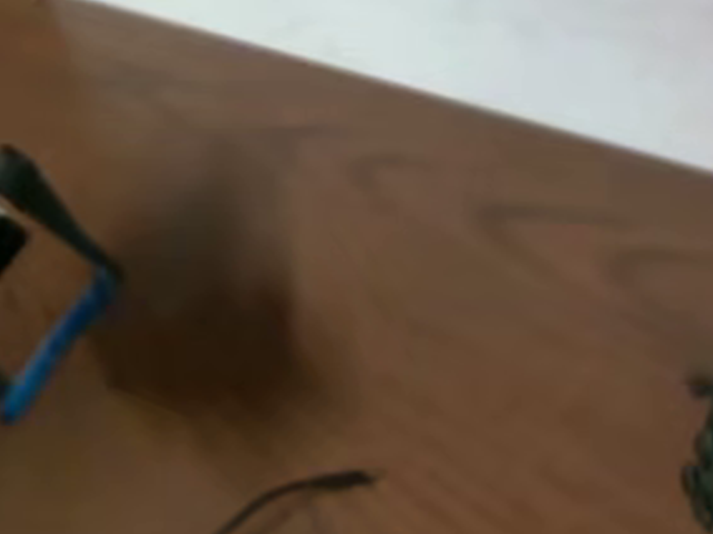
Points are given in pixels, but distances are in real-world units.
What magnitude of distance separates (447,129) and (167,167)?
23.5 cm

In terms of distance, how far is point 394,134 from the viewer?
2.157 ft

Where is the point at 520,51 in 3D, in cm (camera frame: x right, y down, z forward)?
(11.7, -15.7, 59.8)

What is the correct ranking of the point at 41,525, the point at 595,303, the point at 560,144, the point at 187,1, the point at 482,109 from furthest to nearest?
the point at 187,1, the point at 482,109, the point at 560,144, the point at 595,303, the point at 41,525

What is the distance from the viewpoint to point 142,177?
0.68 metres

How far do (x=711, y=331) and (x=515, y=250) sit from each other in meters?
0.12

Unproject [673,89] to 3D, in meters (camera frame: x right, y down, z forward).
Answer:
(0.203, -0.116, 0.545)

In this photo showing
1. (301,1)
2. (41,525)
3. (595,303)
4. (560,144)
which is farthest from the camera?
(301,1)

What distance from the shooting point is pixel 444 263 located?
552 mm

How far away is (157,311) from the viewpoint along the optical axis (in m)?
0.56

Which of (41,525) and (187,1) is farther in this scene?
(187,1)

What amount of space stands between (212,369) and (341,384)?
0.277 ft

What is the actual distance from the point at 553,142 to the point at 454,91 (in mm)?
95

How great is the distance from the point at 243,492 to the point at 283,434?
4.1cm

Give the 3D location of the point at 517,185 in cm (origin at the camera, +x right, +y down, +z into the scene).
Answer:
(11.2, -5.9, 59.2)

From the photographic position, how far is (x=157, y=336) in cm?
54.7

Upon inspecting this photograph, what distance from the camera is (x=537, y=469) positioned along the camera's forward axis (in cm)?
44.2

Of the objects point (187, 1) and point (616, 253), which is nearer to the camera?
point (616, 253)

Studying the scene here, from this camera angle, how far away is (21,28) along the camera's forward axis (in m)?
0.94

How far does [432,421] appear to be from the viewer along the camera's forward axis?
0.47 meters

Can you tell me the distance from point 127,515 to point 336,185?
28.5 centimetres

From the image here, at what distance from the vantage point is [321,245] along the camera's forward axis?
584 mm

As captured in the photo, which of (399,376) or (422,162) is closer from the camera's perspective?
(399,376)
